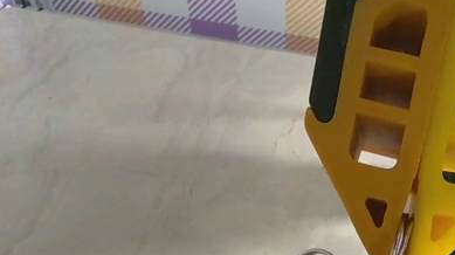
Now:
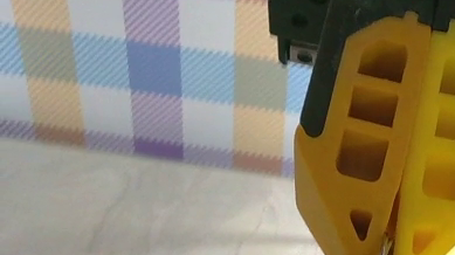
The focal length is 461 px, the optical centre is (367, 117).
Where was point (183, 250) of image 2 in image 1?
[240, 123]
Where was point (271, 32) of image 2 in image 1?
moved
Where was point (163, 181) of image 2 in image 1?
[219, 59]
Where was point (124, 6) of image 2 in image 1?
out of view
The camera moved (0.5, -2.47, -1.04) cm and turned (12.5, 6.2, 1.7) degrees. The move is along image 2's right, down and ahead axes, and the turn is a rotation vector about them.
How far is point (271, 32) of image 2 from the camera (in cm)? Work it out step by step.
In image 1: it moved, so can't triangulate
Depth: about 15.5 cm
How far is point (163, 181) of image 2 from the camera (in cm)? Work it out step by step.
In image 1: (219, 59)
Lens distortion: small
With the camera's turn undone = (219, 59) rotated by (-12.5, -6.2, -1.7) degrees = (162, 165)
Shift in y = 165 - 181 = -16 px
Pixels from centre = 165 - 117 = 48 px
Depth = (focal length * move down - pixels from centre * move ahead) / shift = (461 * (-2.47) - 48 * (-1.04)) / (-16) = (-1138.67 - (-49.92)) / (-16) = -1088.75 / (-16) = 68.0 cm
